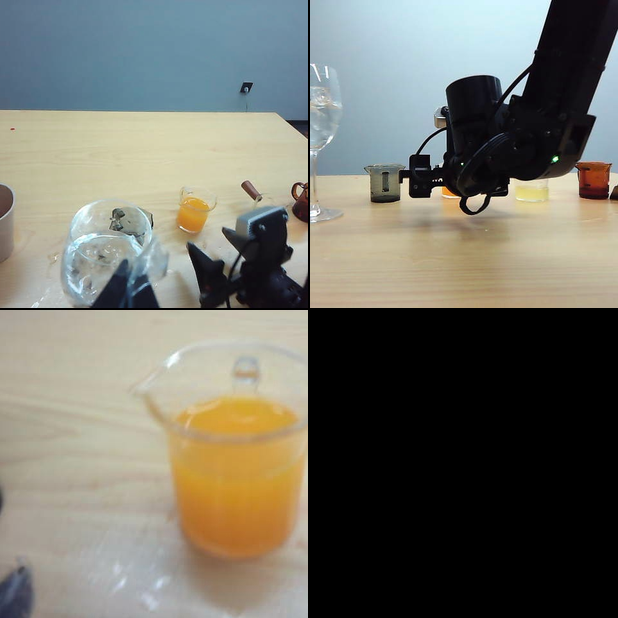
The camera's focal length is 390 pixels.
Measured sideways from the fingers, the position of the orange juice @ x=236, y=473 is 17 mm right.
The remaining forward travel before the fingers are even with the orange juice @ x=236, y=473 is 38 mm.
